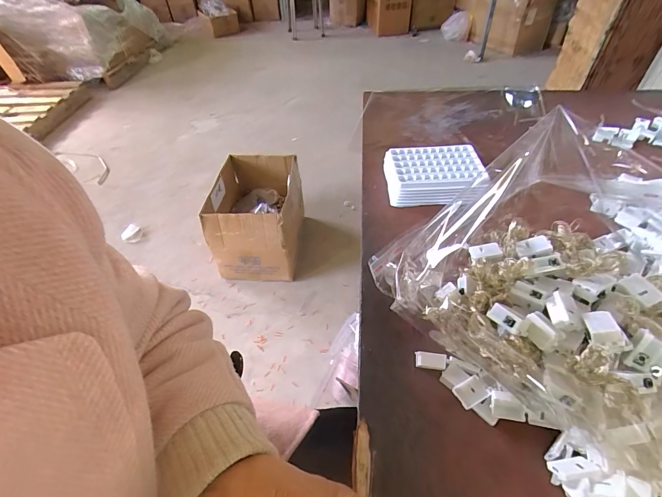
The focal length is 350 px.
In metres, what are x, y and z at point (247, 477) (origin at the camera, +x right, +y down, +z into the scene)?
(-0.051, 0.139, 0.213)

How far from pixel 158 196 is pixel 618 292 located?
1.78 meters

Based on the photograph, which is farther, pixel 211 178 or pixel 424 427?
pixel 211 178

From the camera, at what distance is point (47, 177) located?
0.20 metres

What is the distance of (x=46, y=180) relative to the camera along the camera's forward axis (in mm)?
202

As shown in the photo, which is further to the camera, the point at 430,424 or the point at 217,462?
the point at 430,424

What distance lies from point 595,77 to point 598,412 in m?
1.32

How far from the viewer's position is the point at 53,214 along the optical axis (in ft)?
0.64

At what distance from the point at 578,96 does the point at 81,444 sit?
3.250 feet

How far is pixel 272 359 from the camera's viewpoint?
1.12 meters

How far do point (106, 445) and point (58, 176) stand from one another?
157mm

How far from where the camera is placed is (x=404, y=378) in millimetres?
327

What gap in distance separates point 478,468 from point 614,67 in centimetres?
138.2

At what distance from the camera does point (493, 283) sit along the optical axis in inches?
11.86

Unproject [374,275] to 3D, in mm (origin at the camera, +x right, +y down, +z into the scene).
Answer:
(37, 22, 295)

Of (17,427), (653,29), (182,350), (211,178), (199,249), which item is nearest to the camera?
(17,427)

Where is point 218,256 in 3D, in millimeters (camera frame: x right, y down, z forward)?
(-392, 29, 1225)

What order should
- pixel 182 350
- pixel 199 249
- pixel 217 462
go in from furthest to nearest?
1. pixel 199 249
2. pixel 182 350
3. pixel 217 462

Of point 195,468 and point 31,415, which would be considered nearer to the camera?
point 31,415

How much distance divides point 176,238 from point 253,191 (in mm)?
386

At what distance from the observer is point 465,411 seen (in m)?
0.30

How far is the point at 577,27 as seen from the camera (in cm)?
112.1

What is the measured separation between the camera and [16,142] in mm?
197
